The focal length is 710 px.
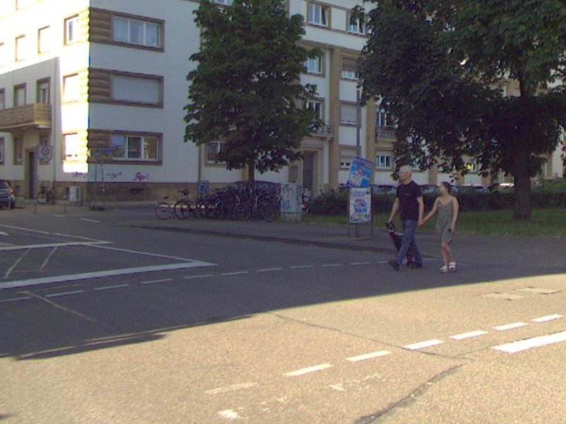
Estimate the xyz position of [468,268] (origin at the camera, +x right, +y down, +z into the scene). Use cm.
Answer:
(321, 93, 1219)

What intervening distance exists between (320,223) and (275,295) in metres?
13.1

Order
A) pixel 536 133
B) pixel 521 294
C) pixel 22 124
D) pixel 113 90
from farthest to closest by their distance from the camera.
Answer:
1. pixel 22 124
2. pixel 113 90
3. pixel 536 133
4. pixel 521 294

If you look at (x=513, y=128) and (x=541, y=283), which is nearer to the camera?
(x=541, y=283)

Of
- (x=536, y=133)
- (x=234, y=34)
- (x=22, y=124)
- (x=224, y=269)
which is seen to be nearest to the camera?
(x=224, y=269)

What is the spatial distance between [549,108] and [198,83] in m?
13.7

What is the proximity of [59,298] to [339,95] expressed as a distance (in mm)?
42146

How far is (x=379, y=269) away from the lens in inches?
465

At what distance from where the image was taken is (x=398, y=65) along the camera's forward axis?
75.1ft

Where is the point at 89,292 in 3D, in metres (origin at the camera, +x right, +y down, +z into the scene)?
(-2.60, 1.04, 9.82)

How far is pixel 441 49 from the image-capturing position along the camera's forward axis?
74.8 ft

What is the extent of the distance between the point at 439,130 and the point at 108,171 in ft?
69.9

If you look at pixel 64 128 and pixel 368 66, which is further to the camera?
pixel 64 128

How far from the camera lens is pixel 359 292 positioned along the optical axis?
9454 millimetres

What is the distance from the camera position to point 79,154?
127 ft

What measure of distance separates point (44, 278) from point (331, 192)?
57.7 feet

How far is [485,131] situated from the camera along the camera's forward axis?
85.4 ft

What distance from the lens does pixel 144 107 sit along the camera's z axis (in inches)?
1575

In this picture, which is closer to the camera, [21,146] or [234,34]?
[234,34]

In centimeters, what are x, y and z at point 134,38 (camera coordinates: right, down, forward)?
(-920, -1045, 4464)

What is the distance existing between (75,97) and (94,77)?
181 centimetres

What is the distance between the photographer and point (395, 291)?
31.0ft

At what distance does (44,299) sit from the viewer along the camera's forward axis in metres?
9.41
